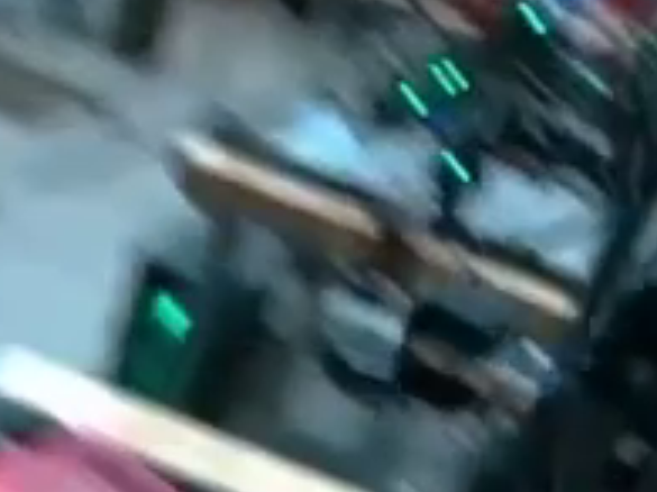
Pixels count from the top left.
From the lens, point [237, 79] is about 573cm away.
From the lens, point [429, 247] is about 171cm away.
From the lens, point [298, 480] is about 84cm away.
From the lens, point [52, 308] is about 315cm away.
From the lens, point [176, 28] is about 576cm away.
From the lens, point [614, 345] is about 39cm away.
